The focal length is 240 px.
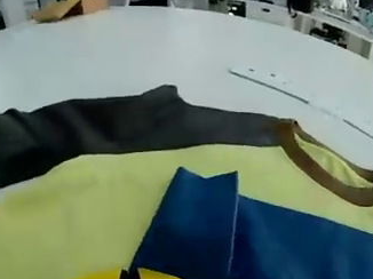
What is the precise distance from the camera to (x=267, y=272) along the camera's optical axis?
4.38 inches

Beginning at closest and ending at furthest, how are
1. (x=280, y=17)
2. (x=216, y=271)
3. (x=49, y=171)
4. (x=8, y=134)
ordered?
1. (x=216, y=271)
2. (x=49, y=171)
3. (x=8, y=134)
4. (x=280, y=17)

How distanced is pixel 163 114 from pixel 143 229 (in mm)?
126

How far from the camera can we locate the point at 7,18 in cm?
348.1

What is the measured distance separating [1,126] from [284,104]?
323mm

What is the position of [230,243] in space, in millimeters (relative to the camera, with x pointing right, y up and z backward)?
(25, -53, -119)

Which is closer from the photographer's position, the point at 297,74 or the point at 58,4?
the point at 297,74

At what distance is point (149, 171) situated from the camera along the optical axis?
0.529 ft

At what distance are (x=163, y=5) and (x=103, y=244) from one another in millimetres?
1471

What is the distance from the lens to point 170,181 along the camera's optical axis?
0.515 feet

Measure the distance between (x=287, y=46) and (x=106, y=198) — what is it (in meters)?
0.544

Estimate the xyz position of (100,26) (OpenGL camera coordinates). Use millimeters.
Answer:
(-237, 341, -635)

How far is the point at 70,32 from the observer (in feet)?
1.995

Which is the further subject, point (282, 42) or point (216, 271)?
point (282, 42)

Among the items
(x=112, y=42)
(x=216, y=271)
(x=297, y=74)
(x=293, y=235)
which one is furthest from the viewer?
(x=112, y=42)

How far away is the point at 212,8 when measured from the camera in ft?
8.430

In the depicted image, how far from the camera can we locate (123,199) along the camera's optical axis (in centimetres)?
14.0

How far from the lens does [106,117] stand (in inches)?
8.37

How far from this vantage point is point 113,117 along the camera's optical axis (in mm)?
213

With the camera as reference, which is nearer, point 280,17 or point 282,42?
point 282,42

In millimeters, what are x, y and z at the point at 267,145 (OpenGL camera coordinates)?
(73, -5, -209)

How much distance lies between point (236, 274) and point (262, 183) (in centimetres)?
7.5

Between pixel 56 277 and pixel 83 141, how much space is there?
0.118 m
